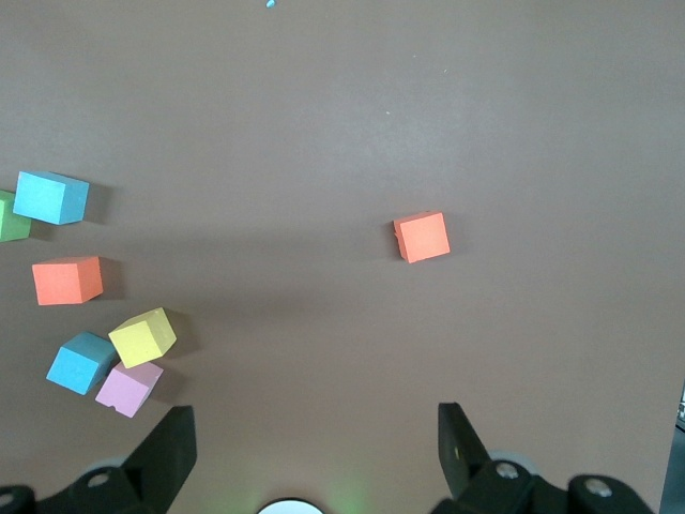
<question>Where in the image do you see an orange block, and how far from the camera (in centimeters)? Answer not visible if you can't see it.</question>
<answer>(421,236), 58 cm</answer>
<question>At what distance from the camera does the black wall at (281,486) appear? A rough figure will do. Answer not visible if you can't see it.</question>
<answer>not visible</answer>
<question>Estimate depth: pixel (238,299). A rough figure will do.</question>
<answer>Approximately 65 cm.</answer>
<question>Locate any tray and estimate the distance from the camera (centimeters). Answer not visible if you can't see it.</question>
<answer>not visible</answer>
